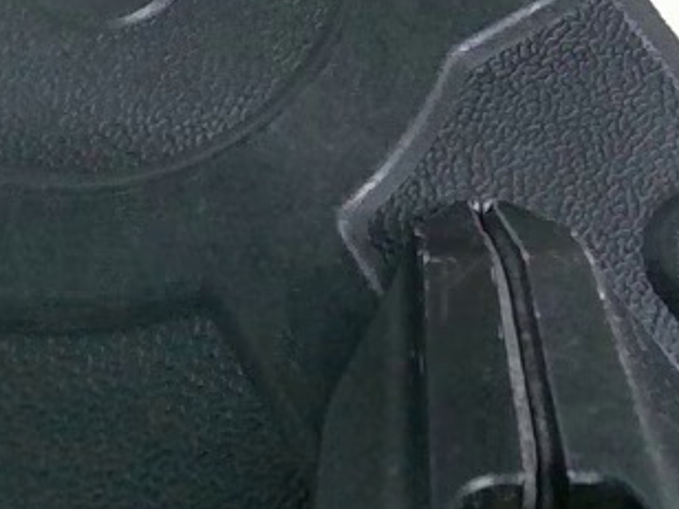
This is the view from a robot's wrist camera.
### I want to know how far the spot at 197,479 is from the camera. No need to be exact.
About 10 cm.

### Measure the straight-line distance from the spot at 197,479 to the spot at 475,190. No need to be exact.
About 5 cm.

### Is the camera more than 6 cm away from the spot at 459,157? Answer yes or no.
Yes.

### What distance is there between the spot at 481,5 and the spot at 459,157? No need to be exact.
About 2 cm.

